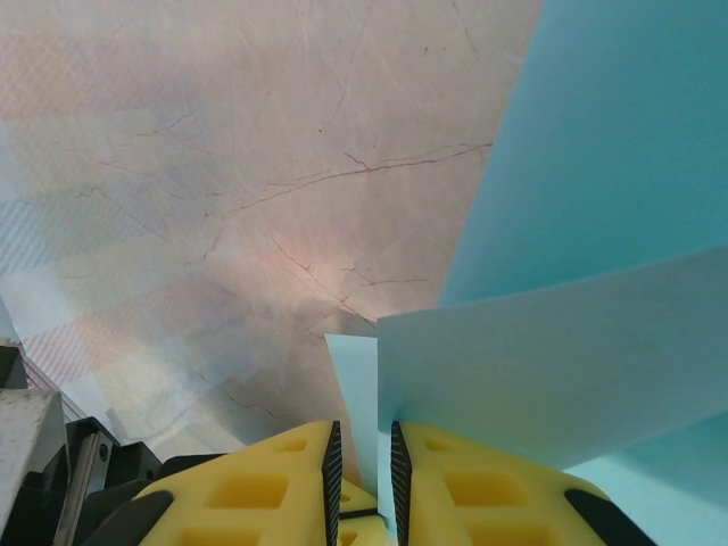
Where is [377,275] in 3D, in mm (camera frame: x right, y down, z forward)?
(5, 0, 114)

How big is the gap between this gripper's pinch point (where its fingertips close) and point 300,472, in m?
0.028

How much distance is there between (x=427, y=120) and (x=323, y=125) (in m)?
0.029

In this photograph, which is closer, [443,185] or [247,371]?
[443,185]

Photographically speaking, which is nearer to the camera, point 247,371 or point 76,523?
point 76,523

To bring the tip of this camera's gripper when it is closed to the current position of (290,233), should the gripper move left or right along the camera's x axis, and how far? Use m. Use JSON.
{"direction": "left", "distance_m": 0.021}

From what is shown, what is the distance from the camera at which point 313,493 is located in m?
0.062

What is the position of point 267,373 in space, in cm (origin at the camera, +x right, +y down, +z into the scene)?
(-3.4, 3.7, 16.9)

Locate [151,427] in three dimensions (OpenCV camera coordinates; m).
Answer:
(-0.137, 0.101, 0.295)

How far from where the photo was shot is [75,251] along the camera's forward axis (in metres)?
0.267

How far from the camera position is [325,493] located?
0.073 meters

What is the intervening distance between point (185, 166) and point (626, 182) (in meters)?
0.135

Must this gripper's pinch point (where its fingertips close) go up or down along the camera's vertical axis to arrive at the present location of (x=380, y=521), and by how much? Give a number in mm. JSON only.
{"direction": "down", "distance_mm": 43}

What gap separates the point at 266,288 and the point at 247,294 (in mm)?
12

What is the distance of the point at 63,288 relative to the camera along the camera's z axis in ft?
1.038

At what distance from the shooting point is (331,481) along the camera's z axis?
0.264ft

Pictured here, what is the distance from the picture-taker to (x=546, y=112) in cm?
7.4

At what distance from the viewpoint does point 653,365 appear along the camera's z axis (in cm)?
7.2

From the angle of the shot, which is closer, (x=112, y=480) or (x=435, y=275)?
(x=435, y=275)

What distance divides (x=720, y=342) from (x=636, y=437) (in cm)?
2.4

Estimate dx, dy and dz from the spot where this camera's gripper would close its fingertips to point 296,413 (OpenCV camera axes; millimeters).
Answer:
(-25, 16, 73)

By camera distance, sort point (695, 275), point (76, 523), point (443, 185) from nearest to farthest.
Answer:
point (695, 275) < point (443, 185) < point (76, 523)

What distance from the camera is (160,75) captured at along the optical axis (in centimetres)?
14.4

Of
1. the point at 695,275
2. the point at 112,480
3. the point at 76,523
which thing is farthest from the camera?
the point at 112,480

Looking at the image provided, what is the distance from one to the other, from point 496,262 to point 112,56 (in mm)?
157

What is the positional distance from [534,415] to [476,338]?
0.018 meters

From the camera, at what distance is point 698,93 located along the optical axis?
0.198 ft
